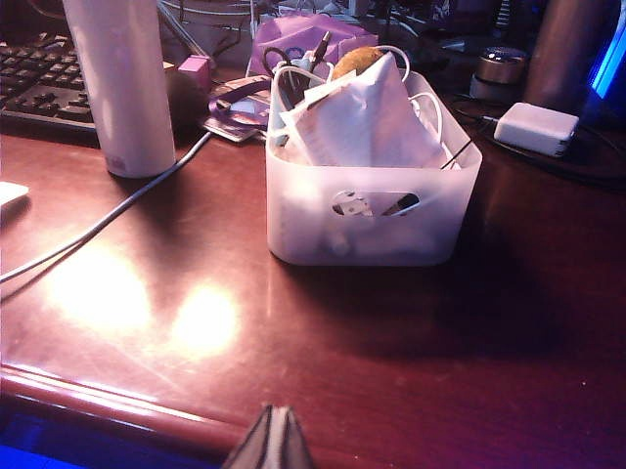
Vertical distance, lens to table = 221 mm.
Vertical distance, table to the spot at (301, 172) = 80 mm.
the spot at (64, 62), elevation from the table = 40 mm.
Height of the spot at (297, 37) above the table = 81 mm.
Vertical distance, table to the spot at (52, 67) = 36 mm.
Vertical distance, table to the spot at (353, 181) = 74 mm.
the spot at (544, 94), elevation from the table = 30 mm.
